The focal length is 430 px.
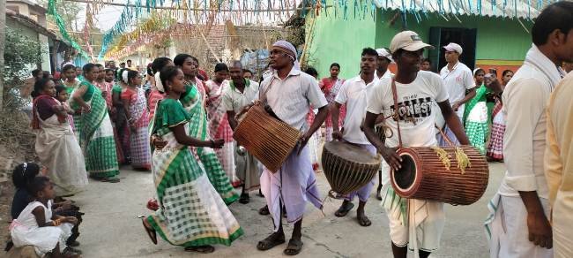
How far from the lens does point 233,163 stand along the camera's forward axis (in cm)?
539

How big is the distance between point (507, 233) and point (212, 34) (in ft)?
53.7

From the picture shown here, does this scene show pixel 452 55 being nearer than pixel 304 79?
No

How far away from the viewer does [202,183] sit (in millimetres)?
3635

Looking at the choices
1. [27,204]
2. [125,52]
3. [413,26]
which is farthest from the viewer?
[125,52]

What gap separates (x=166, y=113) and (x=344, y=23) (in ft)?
27.9

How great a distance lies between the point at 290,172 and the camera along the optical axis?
3896 millimetres

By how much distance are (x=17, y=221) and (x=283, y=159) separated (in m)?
2.04

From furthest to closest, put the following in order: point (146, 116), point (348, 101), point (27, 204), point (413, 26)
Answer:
point (413, 26)
point (146, 116)
point (348, 101)
point (27, 204)

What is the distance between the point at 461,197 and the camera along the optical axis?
2.57m

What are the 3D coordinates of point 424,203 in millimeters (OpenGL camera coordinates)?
(880, -475, -2770)

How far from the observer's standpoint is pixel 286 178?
3900mm

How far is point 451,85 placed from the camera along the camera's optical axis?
5.83m

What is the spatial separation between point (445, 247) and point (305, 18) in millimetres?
10954

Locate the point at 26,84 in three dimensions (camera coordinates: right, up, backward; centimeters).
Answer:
(-538, 92, -900)

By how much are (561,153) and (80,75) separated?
36.9ft

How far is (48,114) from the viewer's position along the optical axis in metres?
5.02

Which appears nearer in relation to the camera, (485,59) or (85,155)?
(85,155)

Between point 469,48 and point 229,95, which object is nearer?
point 229,95

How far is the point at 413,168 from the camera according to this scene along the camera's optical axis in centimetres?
255

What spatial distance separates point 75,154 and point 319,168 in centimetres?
369

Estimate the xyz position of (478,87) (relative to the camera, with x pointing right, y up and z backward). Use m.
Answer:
(3.33, 0.71, -7.53)

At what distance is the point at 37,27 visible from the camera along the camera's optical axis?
14.7 m
